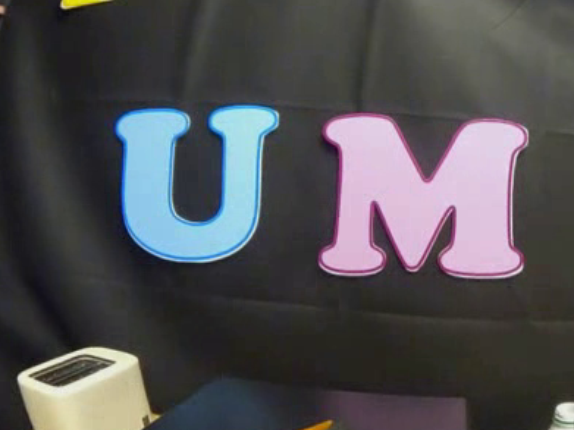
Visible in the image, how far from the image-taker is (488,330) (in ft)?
2.518

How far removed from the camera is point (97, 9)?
959mm

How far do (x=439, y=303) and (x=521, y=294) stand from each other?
0.492ft

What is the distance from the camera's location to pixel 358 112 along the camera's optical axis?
2.726 feet

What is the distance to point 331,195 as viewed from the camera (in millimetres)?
832

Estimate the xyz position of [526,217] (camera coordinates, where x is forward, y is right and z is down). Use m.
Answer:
(0.763, 0.413, 0.005)

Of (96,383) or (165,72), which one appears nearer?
(96,383)

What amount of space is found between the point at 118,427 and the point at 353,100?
0.745 meters

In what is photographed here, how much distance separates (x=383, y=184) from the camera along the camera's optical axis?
81.4cm

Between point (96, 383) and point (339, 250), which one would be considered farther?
point (339, 250)

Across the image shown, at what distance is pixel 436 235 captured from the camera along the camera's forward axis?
31.30 inches

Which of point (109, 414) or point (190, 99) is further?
point (190, 99)

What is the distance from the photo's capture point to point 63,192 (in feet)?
3.078

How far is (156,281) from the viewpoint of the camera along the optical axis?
892mm

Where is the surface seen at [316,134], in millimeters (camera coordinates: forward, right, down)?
(843, 47, -162)

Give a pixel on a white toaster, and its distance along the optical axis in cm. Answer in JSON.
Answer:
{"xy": [85, 407], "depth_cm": 60.4}

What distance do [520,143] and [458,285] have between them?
31.4cm

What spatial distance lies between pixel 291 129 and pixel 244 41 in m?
0.230
